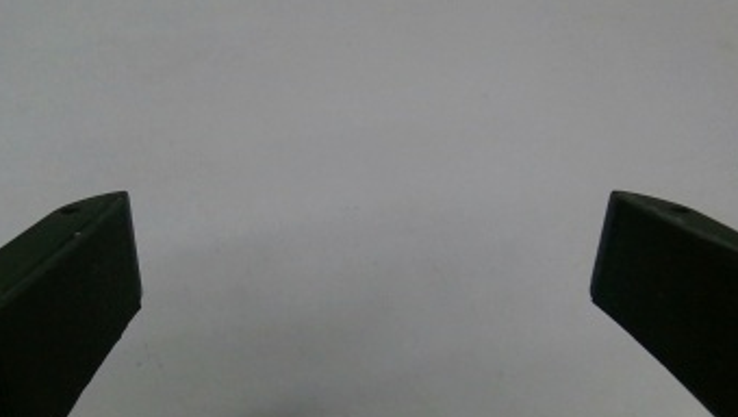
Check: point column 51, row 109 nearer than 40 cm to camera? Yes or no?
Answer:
Yes.
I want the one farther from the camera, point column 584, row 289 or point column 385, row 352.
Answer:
Point column 584, row 289 sits farther back.
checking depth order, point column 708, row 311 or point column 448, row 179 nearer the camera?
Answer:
Point column 708, row 311.
